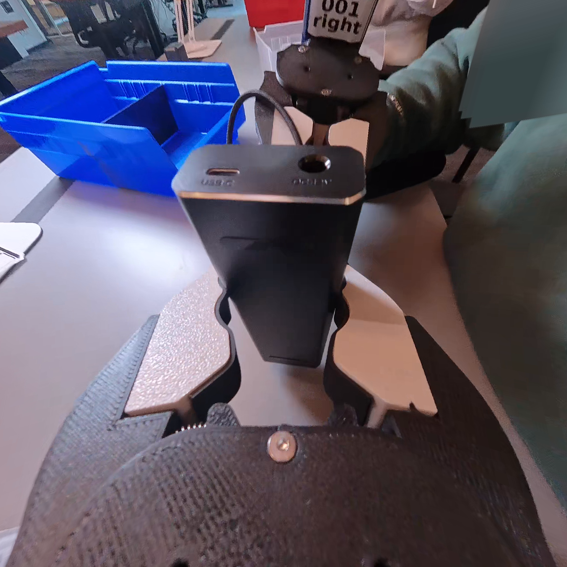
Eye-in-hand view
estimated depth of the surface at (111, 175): 35.8cm
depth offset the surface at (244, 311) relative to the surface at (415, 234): -17.5cm
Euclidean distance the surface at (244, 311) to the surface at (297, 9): 143.5cm
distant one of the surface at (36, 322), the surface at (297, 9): the surface at (297, 9)
